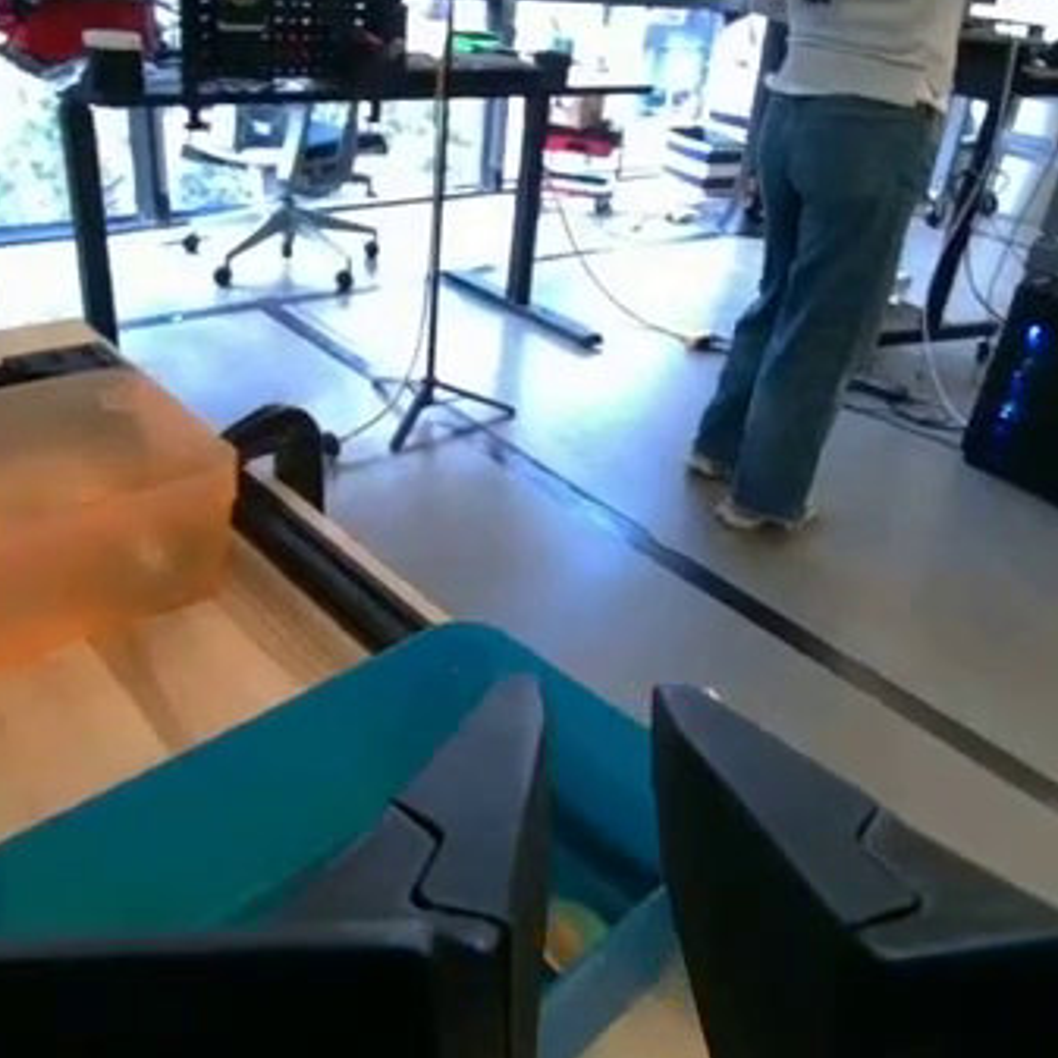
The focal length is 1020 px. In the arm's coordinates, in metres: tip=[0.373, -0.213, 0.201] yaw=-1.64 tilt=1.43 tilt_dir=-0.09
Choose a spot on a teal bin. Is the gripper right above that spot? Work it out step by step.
Teal bin: at (177, 855)
Going straight down, the gripper lands: below the image
Gap right in the image ≈ -0.100 m
Gap up in the image ≈ 0.136 m
Image right, in the arm's axes = (cos(yaw), sin(yaw)) = (cos(-1.64), sin(-1.64)) = (-0.069, -0.998)
Image up, in the arm's axes = (-sin(yaw), cos(yaw)) = (0.998, -0.069)
Move = gap right · image right + gap up · image up = -0.100 · (-0.069, -0.998) + 0.136 · (0.998, -0.069) = (0.143, 0.090) m
Target = tip + move = (0.373, -0.213) + (0.143, 0.090) = (0.516, -0.123) m
Distance to move = √(0.143² + 0.090²) = 0.169 m
Lined up (within 0.02 m)? 0.169 ≥ 0.02, so no
